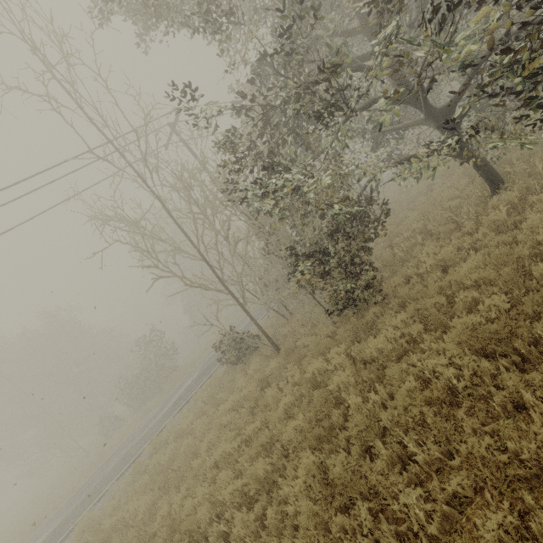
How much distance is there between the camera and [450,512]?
3.15 metres

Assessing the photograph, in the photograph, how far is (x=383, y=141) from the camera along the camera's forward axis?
11.8 m

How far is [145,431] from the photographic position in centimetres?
1656

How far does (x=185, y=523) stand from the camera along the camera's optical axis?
6211 mm

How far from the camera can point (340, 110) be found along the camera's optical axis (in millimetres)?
6012

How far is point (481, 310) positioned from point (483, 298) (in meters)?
0.29

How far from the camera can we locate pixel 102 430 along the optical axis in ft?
82.5

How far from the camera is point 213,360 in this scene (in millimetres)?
19500

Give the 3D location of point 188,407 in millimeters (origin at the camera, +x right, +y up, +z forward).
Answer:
(-4547, -7484, 14922)

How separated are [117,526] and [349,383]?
9.44 meters

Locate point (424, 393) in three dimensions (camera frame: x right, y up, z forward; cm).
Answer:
(228, -182, 405)

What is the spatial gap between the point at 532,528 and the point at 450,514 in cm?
75

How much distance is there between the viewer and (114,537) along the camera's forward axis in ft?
25.6

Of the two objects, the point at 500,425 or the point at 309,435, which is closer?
the point at 500,425

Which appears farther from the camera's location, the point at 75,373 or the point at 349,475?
the point at 75,373

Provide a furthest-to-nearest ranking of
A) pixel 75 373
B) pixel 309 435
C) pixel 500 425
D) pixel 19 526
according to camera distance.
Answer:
pixel 75 373, pixel 19 526, pixel 309 435, pixel 500 425

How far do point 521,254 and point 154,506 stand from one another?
1137 centimetres

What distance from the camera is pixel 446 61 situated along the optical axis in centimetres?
361

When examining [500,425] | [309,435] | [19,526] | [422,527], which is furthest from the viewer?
[19,526]

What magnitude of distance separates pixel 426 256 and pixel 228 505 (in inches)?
323

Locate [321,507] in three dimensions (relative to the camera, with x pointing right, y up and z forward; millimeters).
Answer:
(794, -3716, 4270)

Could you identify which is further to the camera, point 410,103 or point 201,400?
point 201,400

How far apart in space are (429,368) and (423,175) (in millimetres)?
18066
